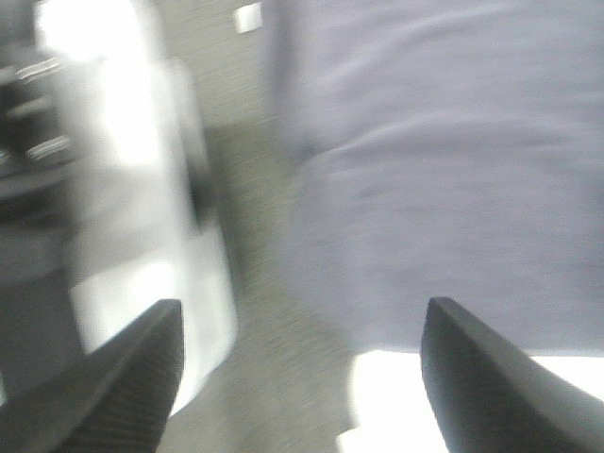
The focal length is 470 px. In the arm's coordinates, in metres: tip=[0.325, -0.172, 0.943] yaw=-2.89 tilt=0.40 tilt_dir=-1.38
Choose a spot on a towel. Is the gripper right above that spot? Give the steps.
Towel: pixel (444, 170)
Where the gripper would land: (287, 264)
Error right in the picture ≈ 0.113 m
Error up in the picture ≈ 0.068 m
Picture right, in the arm's axes = (cos(yaw), sin(yaw)) = (cos(-2.89), sin(-2.89)) = (-0.969, -0.249)
Picture up, in the arm's axes = (-sin(yaw), cos(yaw)) = (0.249, -0.969)
Move = error right * picture right + error up * picture up = 0.113 * (-0.969, -0.249) + 0.068 * (0.249, -0.969) = (-0.093, -0.094) m
New position = tip + move = (0.325, -0.172) + (-0.093, -0.094) = (0.232, -0.266) m
Length of the move = sqrt((-0.093)^2 + (-0.094)^2) = 0.132 m
Lined up (within 0.02 m)? 0.132 >= 0.02, so no
